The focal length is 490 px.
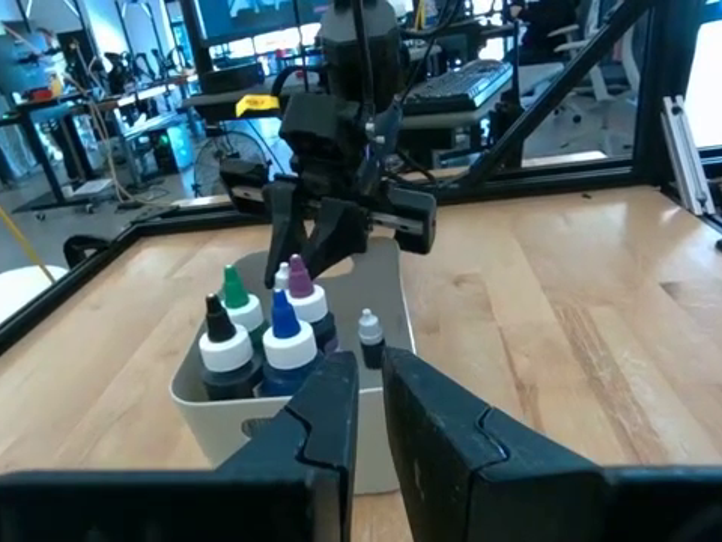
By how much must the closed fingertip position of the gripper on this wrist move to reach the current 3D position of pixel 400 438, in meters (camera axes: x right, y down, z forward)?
(0.007, 0.011, -0.019)

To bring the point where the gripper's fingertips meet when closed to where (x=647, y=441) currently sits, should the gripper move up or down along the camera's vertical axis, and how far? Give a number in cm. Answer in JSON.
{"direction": "down", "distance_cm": 7.8}

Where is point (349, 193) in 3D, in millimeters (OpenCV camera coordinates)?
(-9, -59, 373)

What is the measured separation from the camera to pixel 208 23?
110.6 cm

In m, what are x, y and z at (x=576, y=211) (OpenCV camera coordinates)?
(0.258, -0.071, 0.609)

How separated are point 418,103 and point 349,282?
0.614 m

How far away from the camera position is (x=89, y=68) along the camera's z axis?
143.45 inches

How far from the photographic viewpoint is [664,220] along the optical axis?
0.555 metres

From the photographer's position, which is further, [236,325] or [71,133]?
[71,133]

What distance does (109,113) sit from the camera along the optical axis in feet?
12.437

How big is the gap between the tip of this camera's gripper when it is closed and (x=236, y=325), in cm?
17.4

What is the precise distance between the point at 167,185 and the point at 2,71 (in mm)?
1494

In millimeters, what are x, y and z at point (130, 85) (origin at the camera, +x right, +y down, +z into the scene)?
(-1956, -1575, 3973)

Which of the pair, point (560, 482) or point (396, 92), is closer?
point (560, 482)

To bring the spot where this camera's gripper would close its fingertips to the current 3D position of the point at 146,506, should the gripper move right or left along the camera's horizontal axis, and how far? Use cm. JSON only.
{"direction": "left", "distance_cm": 1.7}

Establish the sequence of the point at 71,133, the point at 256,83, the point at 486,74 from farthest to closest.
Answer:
the point at 71,133
the point at 256,83
the point at 486,74

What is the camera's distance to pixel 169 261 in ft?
2.099

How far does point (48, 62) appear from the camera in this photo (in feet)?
11.753

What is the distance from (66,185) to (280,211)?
448.1 cm

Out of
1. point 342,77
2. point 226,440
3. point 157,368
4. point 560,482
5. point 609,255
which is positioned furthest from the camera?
point 609,255

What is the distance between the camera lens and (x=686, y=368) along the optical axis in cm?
34.3

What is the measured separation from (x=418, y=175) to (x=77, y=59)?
3908mm

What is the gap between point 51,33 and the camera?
12.026 feet

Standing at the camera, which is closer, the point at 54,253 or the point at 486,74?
the point at 486,74

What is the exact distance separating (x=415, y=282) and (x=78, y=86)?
400.5 centimetres

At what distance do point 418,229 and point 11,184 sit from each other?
5.631m

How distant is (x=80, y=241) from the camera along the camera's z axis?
2.219ft
